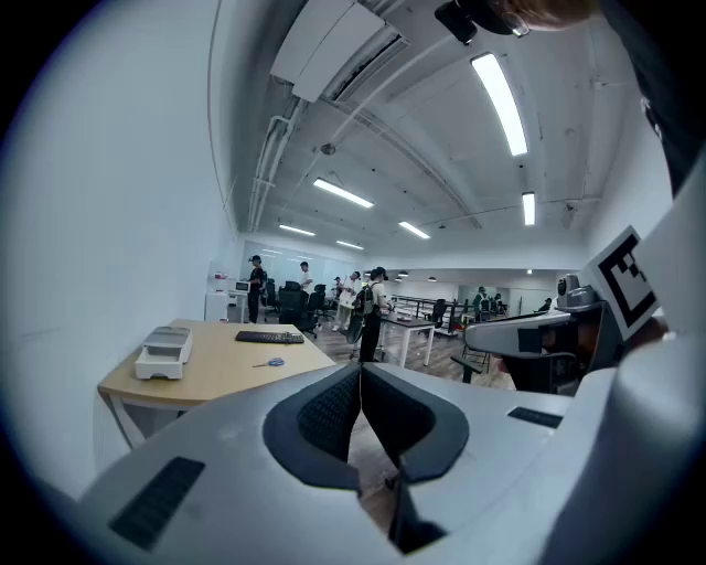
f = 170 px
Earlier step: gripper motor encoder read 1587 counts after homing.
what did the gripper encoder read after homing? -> 1587 counts
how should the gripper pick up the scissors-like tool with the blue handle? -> by the handle, not the tip
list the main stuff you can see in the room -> tables, keyboard, white tray, office chairs, people, ceiling lights
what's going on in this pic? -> A fisheye view past a gripper's black fingers shows a white-walled workspace with a wooden-top table nearby and several people standing further back.
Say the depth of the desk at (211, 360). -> From the lens, the desk at (211, 360) is about 1.9 ft away.
